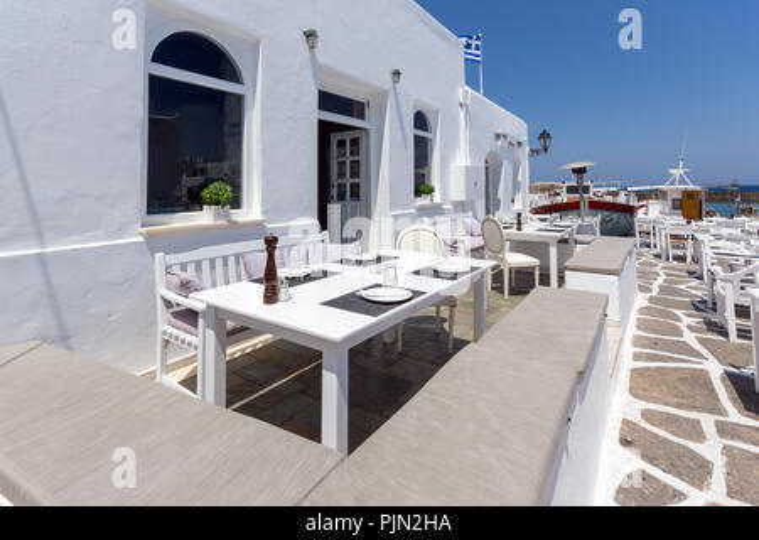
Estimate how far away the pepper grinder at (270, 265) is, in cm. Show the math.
Edges: (271, 234), (270, 304)
True size: about 33.8 cm
Size in pixels = sqrt((271 - 270)^2 + (304 - 234)^2) = 70 px
Focal length: about 370 px
Distance = focal length * true size / size in pixels = 370 * 33.8 / 70 = 178.7 cm
